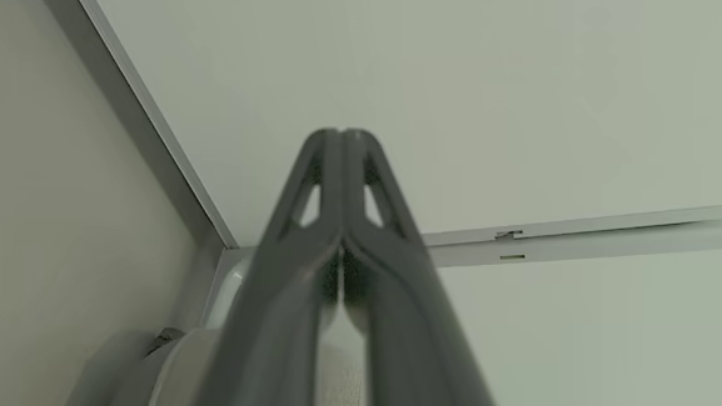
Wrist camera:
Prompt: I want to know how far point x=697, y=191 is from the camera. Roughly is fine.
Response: 75 centimeters

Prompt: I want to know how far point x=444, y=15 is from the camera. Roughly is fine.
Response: 65 centimeters

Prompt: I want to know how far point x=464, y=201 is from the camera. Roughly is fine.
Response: 81 centimeters

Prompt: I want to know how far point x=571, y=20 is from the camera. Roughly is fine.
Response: 64 centimeters

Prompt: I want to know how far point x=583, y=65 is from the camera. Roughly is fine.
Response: 67 centimeters

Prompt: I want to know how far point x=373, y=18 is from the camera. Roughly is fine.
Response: 66 centimeters

